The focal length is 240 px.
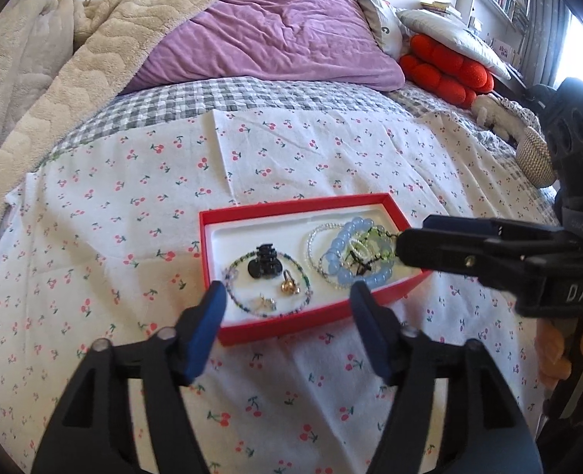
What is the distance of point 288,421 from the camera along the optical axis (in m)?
0.137

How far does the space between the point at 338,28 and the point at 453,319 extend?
0.717 meters

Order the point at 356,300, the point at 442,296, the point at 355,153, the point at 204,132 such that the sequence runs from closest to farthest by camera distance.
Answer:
the point at 356,300 < the point at 442,296 < the point at 204,132 < the point at 355,153

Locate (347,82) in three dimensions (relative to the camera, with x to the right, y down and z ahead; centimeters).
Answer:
(15.1, -40.6, 52.2)

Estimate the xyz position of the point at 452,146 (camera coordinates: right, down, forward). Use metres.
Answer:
(0.352, -0.192, 0.407)

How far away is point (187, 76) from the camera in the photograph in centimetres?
38.2

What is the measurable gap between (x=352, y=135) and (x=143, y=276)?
338mm

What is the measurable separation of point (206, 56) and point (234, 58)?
64mm

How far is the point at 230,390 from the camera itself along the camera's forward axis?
0.144 meters

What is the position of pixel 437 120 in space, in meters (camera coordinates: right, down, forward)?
(0.344, -0.265, 0.432)

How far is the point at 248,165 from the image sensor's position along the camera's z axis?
278 millimetres

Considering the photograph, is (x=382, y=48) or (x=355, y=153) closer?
(x=355, y=153)

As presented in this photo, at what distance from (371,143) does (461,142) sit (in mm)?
250

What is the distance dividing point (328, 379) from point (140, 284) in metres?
0.169

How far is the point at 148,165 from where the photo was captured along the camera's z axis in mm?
244

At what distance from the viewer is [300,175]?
0.283 m

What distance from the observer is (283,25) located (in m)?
0.419

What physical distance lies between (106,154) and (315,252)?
0.285m

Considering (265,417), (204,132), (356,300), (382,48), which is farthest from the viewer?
(382,48)

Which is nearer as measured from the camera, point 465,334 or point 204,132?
point 465,334

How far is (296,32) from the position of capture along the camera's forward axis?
0.432 meters

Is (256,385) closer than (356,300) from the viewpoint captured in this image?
No

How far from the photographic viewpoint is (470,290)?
0.727ft
